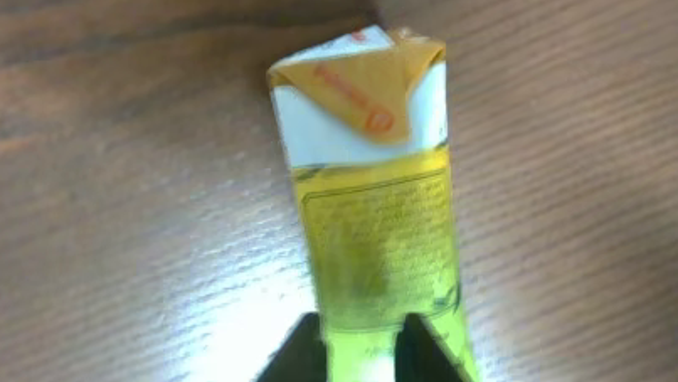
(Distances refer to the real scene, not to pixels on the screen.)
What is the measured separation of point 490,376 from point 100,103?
0.494 feet

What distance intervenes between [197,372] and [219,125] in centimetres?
7.8

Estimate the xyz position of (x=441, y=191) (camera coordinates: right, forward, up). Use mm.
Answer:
(21, 112, 0)

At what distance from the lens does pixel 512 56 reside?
166 mm

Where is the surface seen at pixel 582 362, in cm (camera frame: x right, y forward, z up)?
(8.4, 18.8, -5.9)

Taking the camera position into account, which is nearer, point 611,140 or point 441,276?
point 441,276

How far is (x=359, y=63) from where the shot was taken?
0.344 ft

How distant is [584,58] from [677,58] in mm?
32

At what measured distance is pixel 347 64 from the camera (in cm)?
10.5

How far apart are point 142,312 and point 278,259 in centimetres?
4.4

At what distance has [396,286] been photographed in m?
0.111

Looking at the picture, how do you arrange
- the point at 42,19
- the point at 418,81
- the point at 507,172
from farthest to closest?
the point at 507,172 → the point at 42,19 → the point at 418,81

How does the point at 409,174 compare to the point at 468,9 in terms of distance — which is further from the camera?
the point at 468,9

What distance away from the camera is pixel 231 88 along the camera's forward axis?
0.527 ft

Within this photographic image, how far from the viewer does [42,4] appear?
0.152 meters

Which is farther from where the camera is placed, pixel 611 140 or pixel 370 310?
pixel 611 140

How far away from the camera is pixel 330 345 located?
0.114 m

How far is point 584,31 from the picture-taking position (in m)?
0.167

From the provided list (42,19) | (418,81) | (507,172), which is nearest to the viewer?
(418,81)

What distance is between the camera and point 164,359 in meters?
0.174

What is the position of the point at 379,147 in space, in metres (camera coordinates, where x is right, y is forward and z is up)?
(0.008, 0.106, 0.009)

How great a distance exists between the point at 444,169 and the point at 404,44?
0.027 metres

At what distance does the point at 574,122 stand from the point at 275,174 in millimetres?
97
